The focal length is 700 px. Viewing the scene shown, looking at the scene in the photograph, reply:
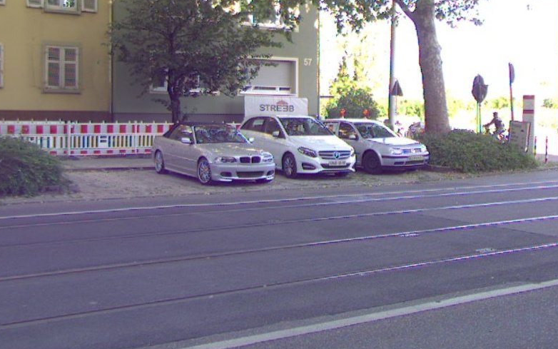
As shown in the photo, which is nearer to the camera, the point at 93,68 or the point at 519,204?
the point at 519,204

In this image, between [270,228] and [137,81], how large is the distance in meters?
20.7

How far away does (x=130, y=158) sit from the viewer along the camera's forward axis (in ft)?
65.8

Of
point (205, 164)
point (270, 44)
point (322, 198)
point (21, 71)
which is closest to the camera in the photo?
point (322, 198)

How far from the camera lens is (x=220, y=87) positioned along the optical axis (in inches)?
1185

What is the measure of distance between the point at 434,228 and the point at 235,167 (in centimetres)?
776

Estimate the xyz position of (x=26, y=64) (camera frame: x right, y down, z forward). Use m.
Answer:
(-9.46, -3.97, 26.16)

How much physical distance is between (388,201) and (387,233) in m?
2.94

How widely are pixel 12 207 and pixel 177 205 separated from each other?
245 centimetres

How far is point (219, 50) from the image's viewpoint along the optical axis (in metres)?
25.5

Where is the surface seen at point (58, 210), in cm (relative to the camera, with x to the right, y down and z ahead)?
(-314, 47, 1012)

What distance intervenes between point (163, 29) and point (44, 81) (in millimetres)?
5253

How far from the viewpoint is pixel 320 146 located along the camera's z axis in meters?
17.6

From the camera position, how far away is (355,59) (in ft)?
213

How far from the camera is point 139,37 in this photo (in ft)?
88.3

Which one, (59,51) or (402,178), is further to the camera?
(59,51)

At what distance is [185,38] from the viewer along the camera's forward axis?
23630 millimetres

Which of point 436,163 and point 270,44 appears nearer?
point 436,163

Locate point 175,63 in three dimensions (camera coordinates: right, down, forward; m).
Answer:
(-3.63, -3.74, 24.46)

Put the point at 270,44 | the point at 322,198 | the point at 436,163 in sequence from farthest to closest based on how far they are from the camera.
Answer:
1. the point at 270,44
2. the point at 436,163
3. the point at 322,198

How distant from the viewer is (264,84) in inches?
1247

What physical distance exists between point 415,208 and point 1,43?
20032 millimetres

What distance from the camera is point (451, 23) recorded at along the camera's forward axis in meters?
26.2
